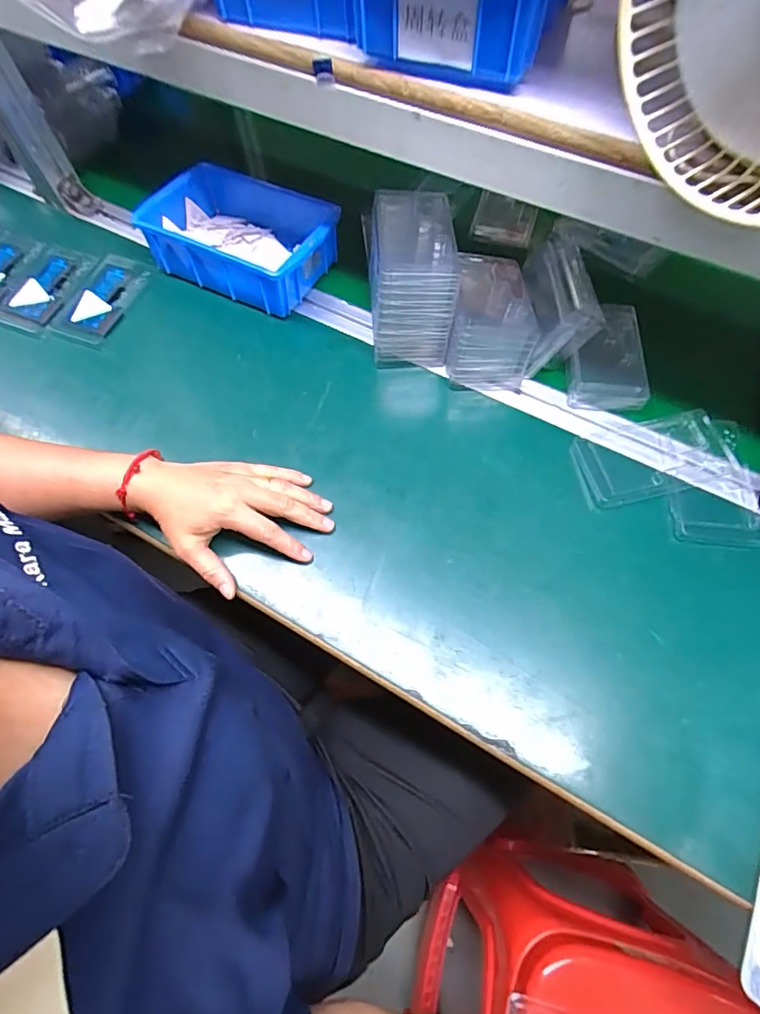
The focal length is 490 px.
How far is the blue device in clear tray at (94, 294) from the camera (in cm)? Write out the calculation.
Edge pixels: (132, 262), (72, 338)
Actual size ~ 11.4 cm
Size in the image = sqrt((132 - 72)**2 + (338 - 262)**2) = 97 px
Distance = focal length * actual size / size in the image = 490 * 11.4 / 97 = 57.6 cm
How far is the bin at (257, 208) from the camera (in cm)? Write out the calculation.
Edge pixels: (137, 208), (329, 270)
Actual size ~ 23.7 cm
Size in the image = sqrt((329 - 137)**2 + (270 - 208)**2) = 202 px
Distance = focal length * actual size / size in the image = 490 * 23.7 / 202 = 57.5 cm
